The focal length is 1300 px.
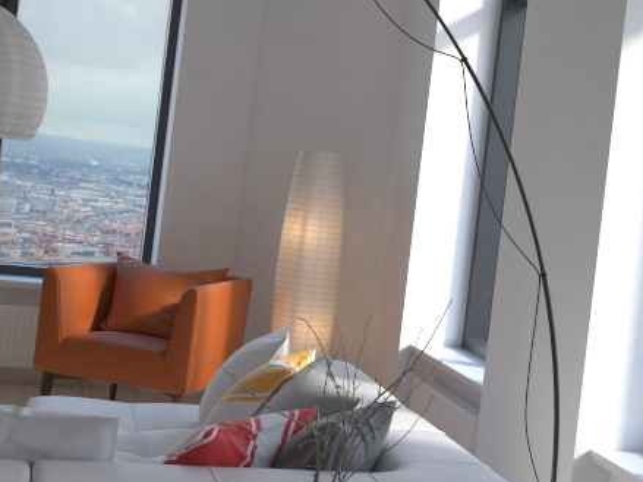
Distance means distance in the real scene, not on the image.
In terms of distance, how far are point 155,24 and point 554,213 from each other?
3978 mm

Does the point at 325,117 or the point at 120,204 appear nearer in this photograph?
the point at 325,117

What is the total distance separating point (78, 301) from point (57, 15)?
2.03m

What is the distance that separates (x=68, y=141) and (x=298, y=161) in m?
1.74

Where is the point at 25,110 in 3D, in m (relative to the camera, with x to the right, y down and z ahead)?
(-0.89, -0.40, 4.03)

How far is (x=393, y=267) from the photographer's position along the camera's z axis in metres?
7.07

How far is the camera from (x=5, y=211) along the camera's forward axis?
8114 millimetres

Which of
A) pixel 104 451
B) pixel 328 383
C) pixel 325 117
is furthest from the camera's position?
pixel 325 117

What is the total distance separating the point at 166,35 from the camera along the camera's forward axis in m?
8.21

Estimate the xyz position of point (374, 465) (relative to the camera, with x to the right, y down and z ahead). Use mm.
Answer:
(151, 627, 3696)

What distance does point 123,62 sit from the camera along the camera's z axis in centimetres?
818

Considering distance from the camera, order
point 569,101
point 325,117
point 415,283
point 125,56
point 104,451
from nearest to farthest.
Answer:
point 104,451 < point 569,101 < point 415,283 < point 325,117 < point 125,56

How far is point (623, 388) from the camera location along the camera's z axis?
15.1ft

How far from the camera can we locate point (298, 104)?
771cm

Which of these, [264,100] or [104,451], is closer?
[104,451]

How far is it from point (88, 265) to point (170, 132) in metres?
1.10

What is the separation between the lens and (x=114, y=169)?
8.23m

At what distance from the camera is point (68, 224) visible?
8199 mm

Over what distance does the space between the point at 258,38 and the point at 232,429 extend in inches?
188

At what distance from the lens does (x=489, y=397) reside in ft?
17.9

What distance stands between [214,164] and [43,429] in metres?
4.69

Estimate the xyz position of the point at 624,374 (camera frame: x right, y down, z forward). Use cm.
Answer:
(108, 48, 459)

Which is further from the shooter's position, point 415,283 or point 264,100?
point 264,100
